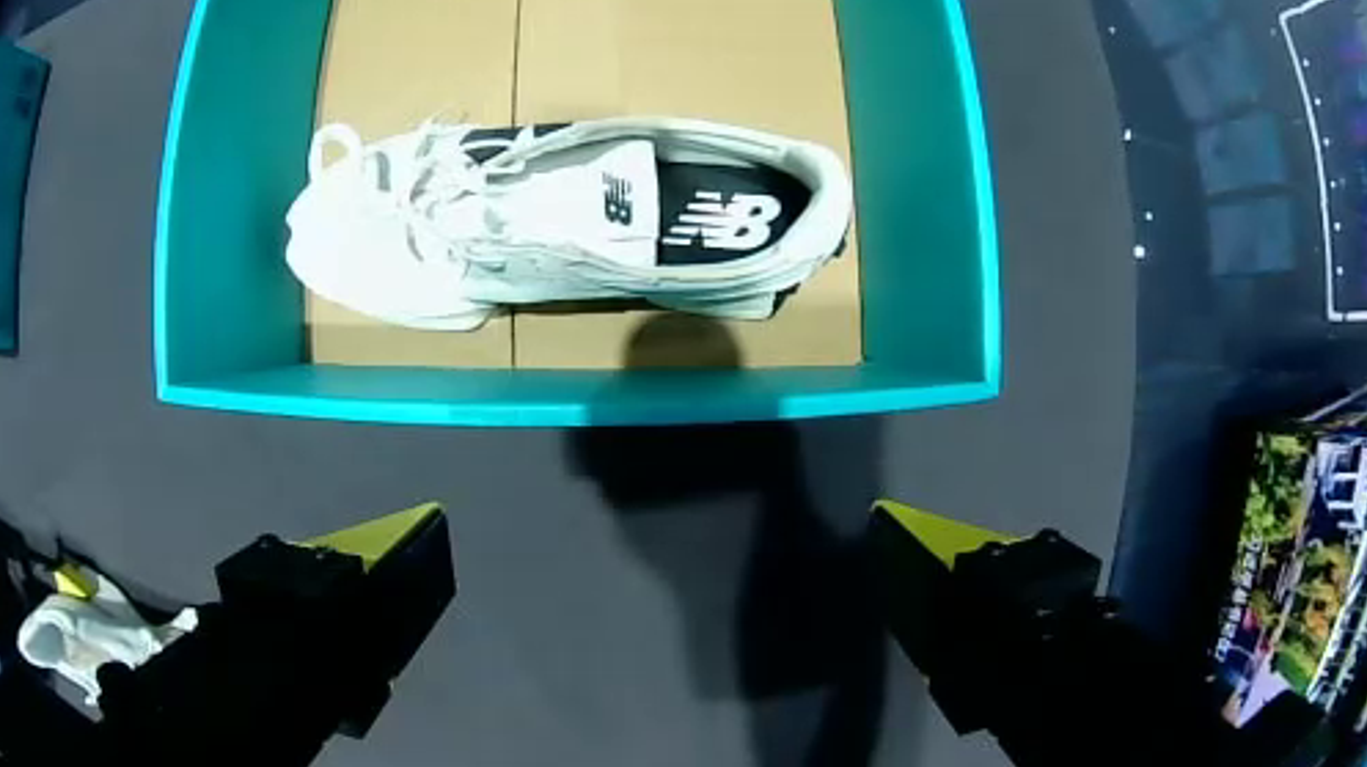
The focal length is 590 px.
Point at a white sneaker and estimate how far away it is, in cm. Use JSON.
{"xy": [441, 224], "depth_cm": 23.9}
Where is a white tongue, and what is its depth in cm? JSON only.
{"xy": [587, 196], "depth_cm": 24.0}
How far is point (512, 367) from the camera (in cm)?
33.2
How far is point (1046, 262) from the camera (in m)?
0.36
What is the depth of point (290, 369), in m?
0.29
